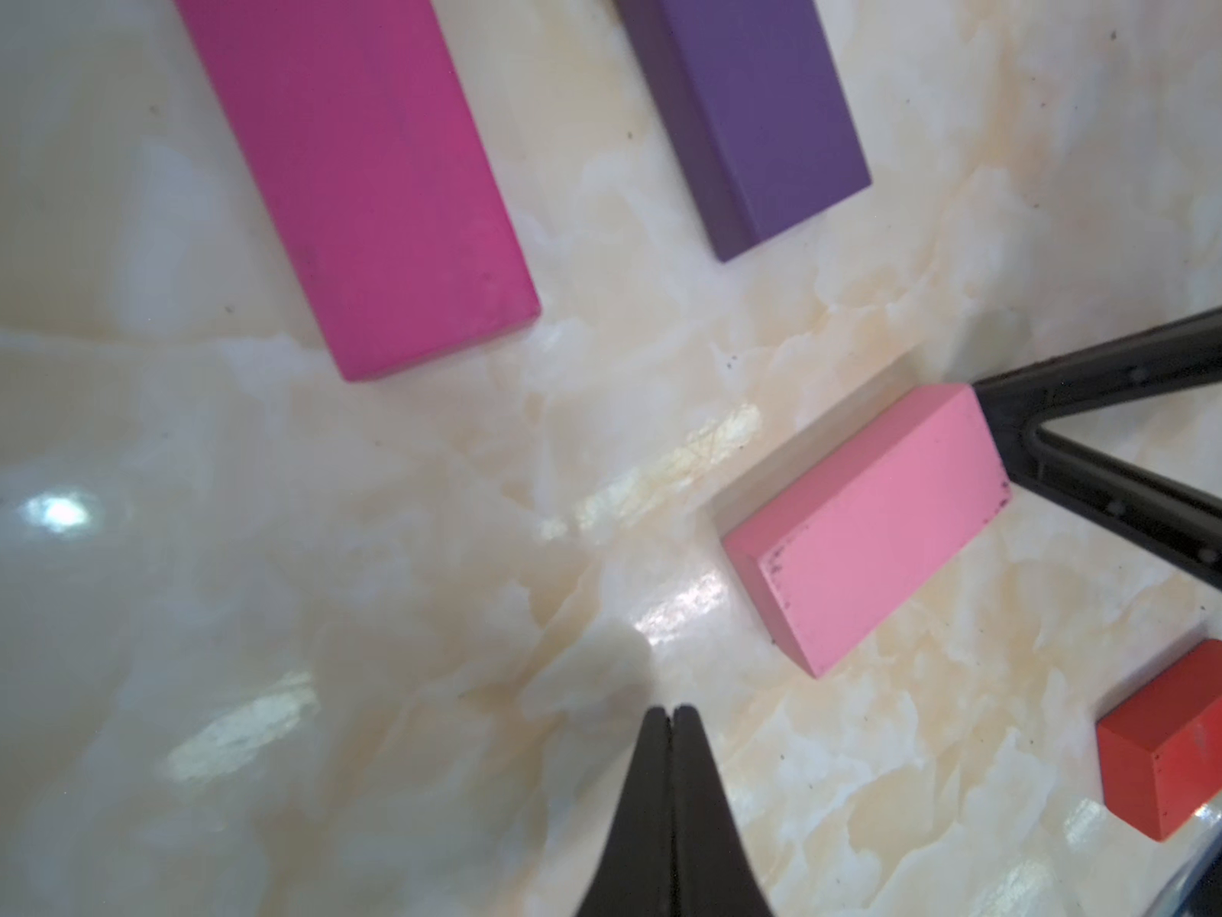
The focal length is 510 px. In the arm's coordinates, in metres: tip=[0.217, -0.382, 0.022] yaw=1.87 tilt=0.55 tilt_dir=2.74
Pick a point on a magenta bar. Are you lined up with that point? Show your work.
Magenta bar: pixel (359, 173)
Spot straight below the gripper: (656, 710)
Offset right in the picture ≈ -0.046 m
Offset up in the picture ≈ 0.085 m
Picture right, in the arm's axes = (cos(yaw), sin(yaw)) = (cos(1.87), sin(1.87)) = (-0.295, 0.956)
Picture up, in the arm's axes = (-sin(yaw), cos(yaw)) = (-0.956, -0.295)
Move = offset right × picture right + offset up × picture up = -0.046 × (-0.295, 0.956) + 0.085 × (-0.956, -0.295) = (-0.068, -0.069) m
Target = tip + move = (0.217, -0.382) + (-0.068, -0.069) = (0.149, -0.451) m
Distance to move = √((-0.068)² + (-0.069)²) = 0.097 m
Lined up (within 0.02 m)? 0.097 ≥ 0.02, so no
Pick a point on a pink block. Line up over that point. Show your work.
Pink block: pixel (868, 528)
Spot straight below the gripper: (656, 710)
Offset right in the picture ≈ 0.036 m
Offset up in the picture ≈ 0.036 m
Picture right, in the arm's axes = (cos(yaw), sin(yaw)) = (cos(1.87), sin(1.87)) = (-0.295, 0.956)
Picture up, in the arm's axes = (-sin(yaw), cos(yaw)) = (-0.956, -0.295)
Move = offset right × picture right + offset up × picture up = 0.036 × (-0.295, 0.956) + 0.036 × (-0.956, -0.295) = (-0.045, 0.024) m
Target = tip + move = (0.217, -0.382) + (-0.045, 0.024) = (0.172, -0.358) m
Distance to move = √((-0.045)² + 0.024²) = 0.051 m
Lined up before the move (within 0.02 m)? 0.051 ≥ 0.02, so no
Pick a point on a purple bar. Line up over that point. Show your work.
Purple bar: pixel (748, 120)
Spot straight below the gripper: (656, 710)
Offset right in the picture ≈ 0.011 m
Offset up in the picture ≈ 0.101 m
Picture right, in the arm's axes = (cos(yaw), sin(yaw)) = (cos(1.87), sin(1.87)) = (-0.295, 0.956)
Picture up, in the arm's axes = (-sin(yaw), cos(yaw)) = (-0.956, -0.295)
Move = offset right × picture right + offset up × picture up = 0.011 × (-0.295, 0.956) + 0.101 × (-0.956, -0.295) = (-0.100, -0.019) m
Target = tip + move = (0.217, -0.382) + (-0.100, -0.019) = (0.117, -0.401) m
Distance to move = √((-0.100)² + (-0.019)²) = 0.102 m
Lined up before the move (within 0.02 m)? 0.102 ≥ 0.02, so no
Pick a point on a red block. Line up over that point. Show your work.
Red block: pixel (1185, 739)
Spot straight below the gripper: (656, 710)
Offset right in the picture ≈ 0.155 m
Offset up in the picture ≈ -0.032 m
Picture right, in the arm's axes = (cos(yaw), sin(yaw)) = (cos(1.87), sin(1.87)) = (-0.295, 0.956)
Picture up, in the arm's axes = (-sin(yaw), cos(yaw)) = (-0.956, -0.295)
Move = offset right × picture right + offset up × picture up = 0.155 × (-0.295, 0.956) + (-0.032) × (-0.956, -0.295) = (-0.015, 0.158) m
Target = tip + move = (0.217, -0.382) + (-0.015, 0.158) = (0.202, -0.224) m
Distance to move = √((-0.015)² + 0.158²) = 0.159 m
Lined up before the move (within 0.02 m)? 0.159 ≥ 0.02, so no
